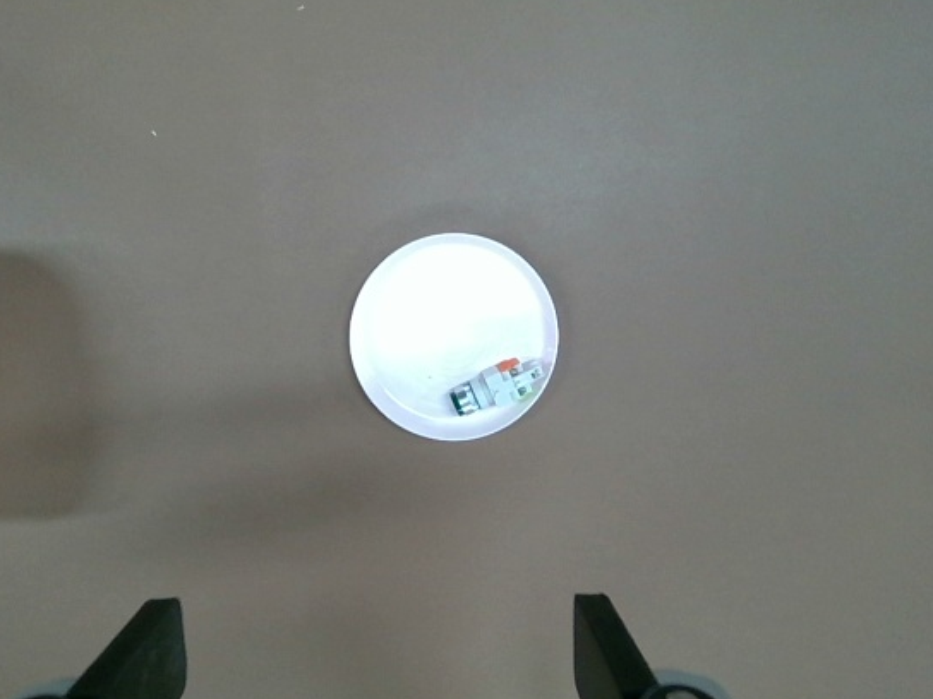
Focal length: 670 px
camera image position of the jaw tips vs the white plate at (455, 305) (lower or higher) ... lower
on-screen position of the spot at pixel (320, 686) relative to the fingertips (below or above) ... below
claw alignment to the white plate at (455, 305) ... right by 4.4 centimeters, up by 6.4 centimeters
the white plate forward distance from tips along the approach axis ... 44.2 centimeters
